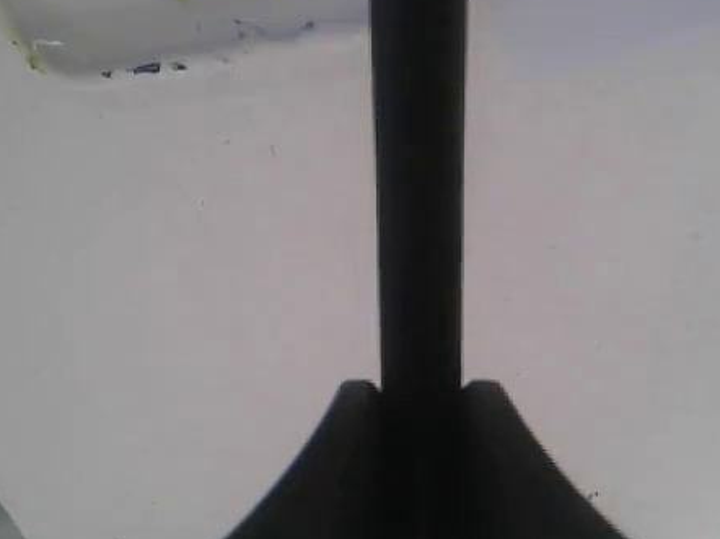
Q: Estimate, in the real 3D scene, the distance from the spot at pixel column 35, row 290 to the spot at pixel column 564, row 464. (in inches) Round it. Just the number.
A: 11
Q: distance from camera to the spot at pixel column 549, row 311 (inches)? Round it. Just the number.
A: 11
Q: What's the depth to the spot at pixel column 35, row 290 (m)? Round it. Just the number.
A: 0.43
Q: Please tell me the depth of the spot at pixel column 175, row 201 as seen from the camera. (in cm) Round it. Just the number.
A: 33
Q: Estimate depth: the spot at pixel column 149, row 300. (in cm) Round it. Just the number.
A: 38
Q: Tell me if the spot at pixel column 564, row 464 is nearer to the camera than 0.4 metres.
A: yes
